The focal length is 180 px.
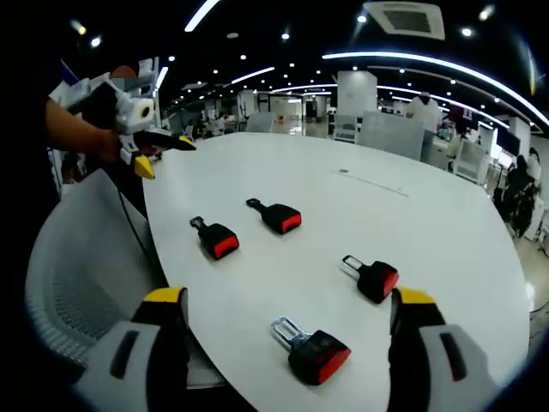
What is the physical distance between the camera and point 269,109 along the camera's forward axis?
584.1cm

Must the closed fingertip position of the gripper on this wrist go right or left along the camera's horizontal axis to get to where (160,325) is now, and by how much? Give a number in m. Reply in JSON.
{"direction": "left", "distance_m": 0.049}

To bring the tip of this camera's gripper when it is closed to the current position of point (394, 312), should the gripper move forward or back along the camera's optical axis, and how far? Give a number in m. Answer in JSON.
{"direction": "back", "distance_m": 0.064}

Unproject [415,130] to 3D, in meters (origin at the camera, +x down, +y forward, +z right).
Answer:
(-0.499, 0.813, 0.837)

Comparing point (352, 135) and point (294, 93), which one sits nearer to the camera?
point (352, 135)

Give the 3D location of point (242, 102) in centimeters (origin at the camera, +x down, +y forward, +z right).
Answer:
(-395.8, 570.6, -143.8)

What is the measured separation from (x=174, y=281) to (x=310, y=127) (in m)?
6.119

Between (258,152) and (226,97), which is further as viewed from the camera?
(226,97)

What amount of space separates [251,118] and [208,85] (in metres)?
5.298

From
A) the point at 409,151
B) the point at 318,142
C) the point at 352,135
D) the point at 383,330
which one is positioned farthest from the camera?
the point at 352,135

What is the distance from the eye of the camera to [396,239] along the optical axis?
11.49 inches

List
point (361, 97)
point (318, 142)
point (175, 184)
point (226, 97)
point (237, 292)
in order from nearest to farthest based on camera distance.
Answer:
point (237, 292) < point (175, 184) < point (318, 142) < point (361, 97) < point (226, 97)

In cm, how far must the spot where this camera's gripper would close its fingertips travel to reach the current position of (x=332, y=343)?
8.0

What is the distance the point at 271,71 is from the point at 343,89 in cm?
247.8

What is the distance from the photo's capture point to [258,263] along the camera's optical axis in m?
0.267

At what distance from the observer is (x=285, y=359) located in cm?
14.2

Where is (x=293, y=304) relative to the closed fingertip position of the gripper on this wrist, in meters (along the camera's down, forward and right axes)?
(0.056, 0.079, 0.012)

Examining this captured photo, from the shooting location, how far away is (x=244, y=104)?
5737 mm

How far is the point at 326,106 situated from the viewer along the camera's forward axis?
17.639 ft

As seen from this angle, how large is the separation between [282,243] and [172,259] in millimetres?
200

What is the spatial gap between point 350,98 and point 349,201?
5174mm

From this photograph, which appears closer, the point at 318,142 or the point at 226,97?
the point at 318,142

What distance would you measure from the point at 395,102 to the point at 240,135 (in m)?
6.220

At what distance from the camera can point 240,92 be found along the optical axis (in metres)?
5.528

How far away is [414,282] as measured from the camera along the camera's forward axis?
0.203 metres

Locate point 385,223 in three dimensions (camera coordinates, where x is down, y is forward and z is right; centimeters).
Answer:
(2.9, 33.9, 22.1)

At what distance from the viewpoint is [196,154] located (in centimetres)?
103.9
